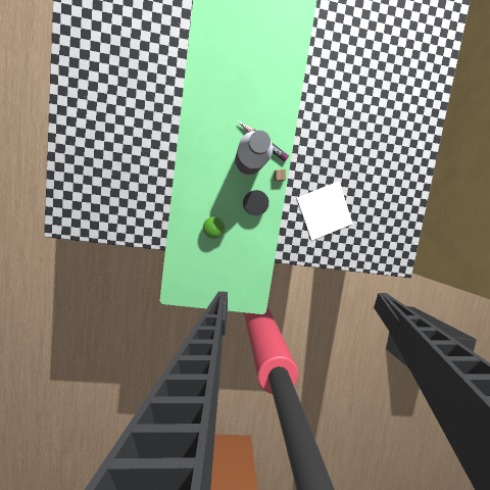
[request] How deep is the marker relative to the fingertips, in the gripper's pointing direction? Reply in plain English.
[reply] The axial distance from the jaws to the marker is 17.0 inches.
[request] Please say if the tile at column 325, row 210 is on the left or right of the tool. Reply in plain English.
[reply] For alignment with the tile at column 325, row 210, the direction of travel is right.
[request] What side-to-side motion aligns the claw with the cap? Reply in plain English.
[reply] Centering the tool tip on the cap calls for a sideways translation of 0.3 inches left.
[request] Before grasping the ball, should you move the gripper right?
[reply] no
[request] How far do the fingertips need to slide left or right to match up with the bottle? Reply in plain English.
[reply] Measured sideways from the fingers, the position of the bottle is 0.6 inches left.
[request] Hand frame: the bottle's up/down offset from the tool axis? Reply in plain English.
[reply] In the eye-in-hand camera, the up/down gap between the gripper's aim and the bottle is 1.3 inches up.
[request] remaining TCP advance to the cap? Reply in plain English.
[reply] Looking down the gripper's axis, the fingertips are behind the cap by 14.9 inches.
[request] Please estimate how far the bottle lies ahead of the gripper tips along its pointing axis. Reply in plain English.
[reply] The along-axis distance from the fingertips to the bottle works out to 11.4 inches.
